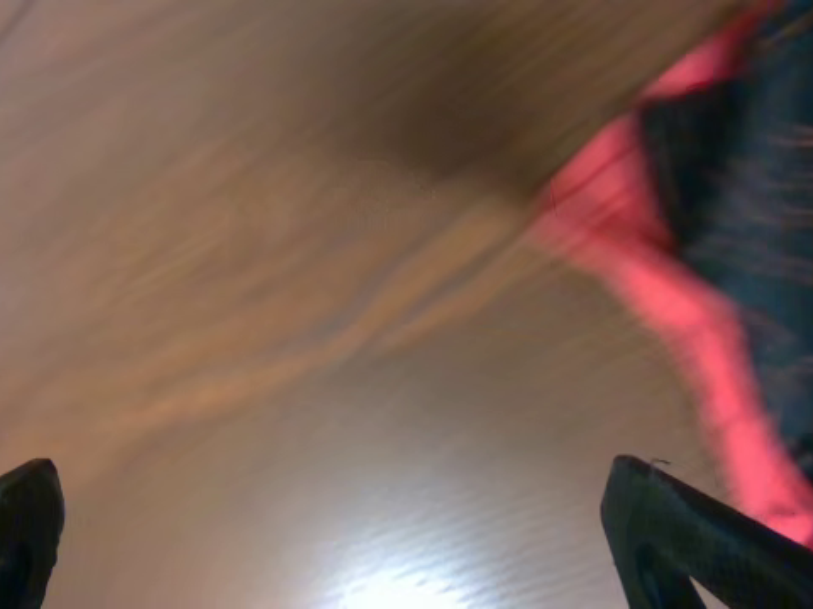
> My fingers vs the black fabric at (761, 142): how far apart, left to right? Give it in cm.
right: 17.4
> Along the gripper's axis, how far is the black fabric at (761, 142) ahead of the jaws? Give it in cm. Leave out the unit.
15.6
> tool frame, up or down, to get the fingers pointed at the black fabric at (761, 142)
up
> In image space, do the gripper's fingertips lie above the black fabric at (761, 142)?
no
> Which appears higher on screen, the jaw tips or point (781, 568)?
the jaw tips
